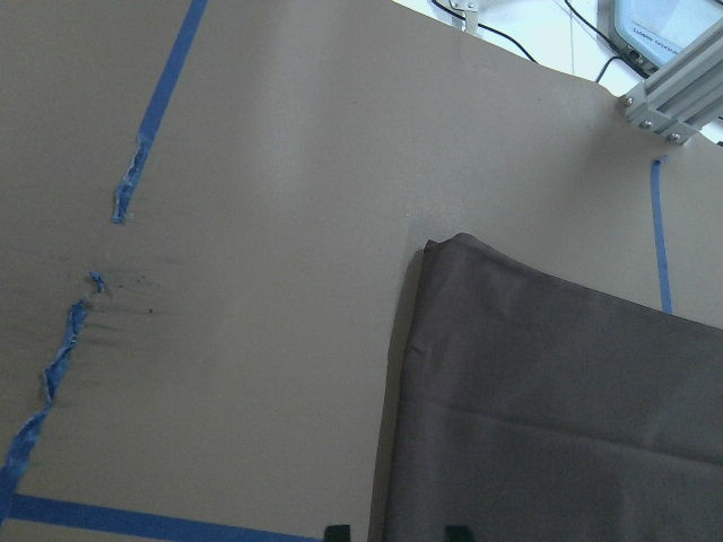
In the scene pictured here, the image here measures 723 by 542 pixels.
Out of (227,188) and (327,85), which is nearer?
(227,188)

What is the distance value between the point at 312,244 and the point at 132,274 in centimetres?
10.4

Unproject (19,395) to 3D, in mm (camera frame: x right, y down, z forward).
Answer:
(-160, 57, 245)

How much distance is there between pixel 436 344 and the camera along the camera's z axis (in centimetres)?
33.0

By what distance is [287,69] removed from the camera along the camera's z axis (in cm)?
36.8

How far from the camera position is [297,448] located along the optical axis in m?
0.280

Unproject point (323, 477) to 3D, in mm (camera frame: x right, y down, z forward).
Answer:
(-20, 108, 280)

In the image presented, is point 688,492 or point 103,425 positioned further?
point 688,492

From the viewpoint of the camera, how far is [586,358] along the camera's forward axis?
368 mm

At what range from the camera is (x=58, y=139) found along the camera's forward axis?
0.966ft

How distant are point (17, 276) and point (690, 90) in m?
0.499

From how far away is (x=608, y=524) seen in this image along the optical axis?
1.069ft

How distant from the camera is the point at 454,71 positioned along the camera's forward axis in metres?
0.425

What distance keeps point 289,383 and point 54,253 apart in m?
0.140

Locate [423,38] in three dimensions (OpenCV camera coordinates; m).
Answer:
(0.049, -0.191, 0.426)

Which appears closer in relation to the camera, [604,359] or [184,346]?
[184,346]

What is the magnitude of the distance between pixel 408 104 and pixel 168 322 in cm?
23.6

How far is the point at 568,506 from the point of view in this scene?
0.322 metres

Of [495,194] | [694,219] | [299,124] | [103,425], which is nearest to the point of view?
[103,425]

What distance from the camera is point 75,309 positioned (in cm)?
26.7

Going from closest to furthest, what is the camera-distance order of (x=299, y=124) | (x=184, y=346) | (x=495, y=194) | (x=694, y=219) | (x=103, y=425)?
(x=103, y=425) < (x=184, y=346) < (x=299, y=124) < (x=495, y=194) < (x=694, y=219)

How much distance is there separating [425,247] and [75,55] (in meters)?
0.247

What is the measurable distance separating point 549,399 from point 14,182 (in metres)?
0.342
